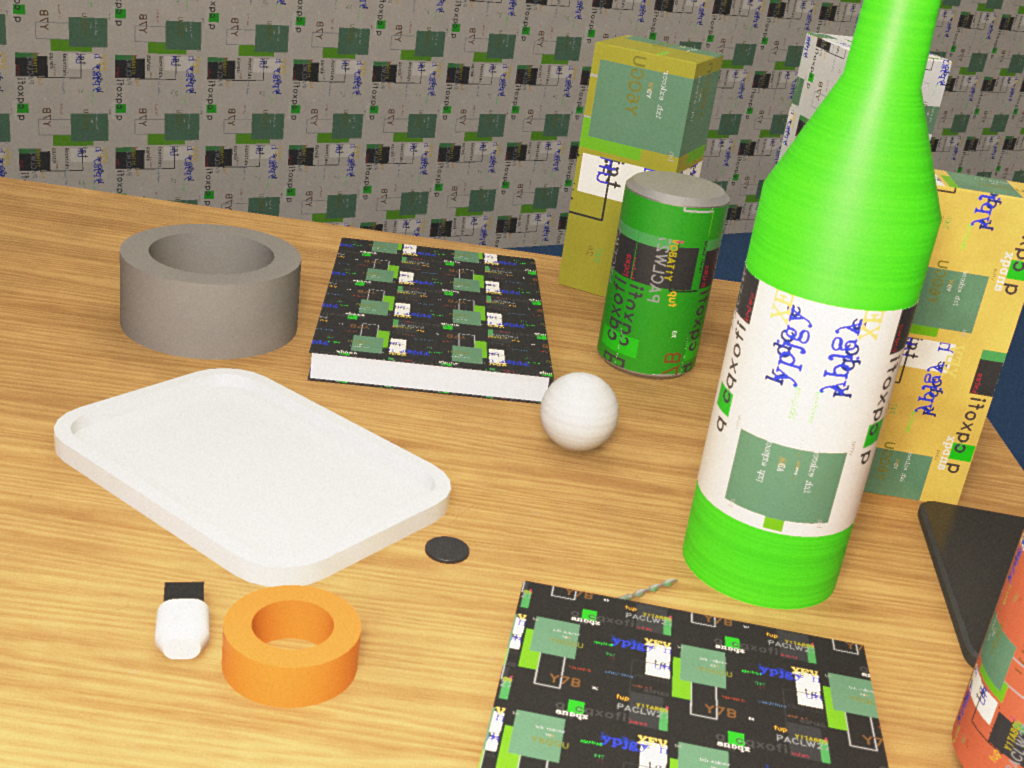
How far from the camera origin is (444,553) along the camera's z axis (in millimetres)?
568

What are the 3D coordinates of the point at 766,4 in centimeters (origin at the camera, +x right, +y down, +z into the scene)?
(85.7, -127.8, 409.9)

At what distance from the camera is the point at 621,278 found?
30.33 inches

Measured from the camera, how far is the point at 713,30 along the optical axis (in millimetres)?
4033

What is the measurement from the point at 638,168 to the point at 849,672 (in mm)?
456

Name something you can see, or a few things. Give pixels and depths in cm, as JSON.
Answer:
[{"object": "box", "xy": [631, 136], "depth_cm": 86.4}, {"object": "can", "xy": [661, 273], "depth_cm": 75.4}]

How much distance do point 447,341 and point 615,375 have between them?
0.373 feet

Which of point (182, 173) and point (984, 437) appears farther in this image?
point (182, 173)

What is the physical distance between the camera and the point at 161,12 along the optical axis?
311.4 cm

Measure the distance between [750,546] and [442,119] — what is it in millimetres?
3238

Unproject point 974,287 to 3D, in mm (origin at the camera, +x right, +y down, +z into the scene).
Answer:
(239, -50, 628)

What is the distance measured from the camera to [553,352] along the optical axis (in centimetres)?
80.7

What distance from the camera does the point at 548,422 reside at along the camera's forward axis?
66.6 centimetres

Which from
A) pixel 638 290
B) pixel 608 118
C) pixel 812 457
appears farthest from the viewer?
pixel 608 118

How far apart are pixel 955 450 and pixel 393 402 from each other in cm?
31.5

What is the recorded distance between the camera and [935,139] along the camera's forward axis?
481.9 cm

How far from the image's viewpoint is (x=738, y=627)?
527 millimetres

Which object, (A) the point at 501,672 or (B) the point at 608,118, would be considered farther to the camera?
(B) the point at 608,118
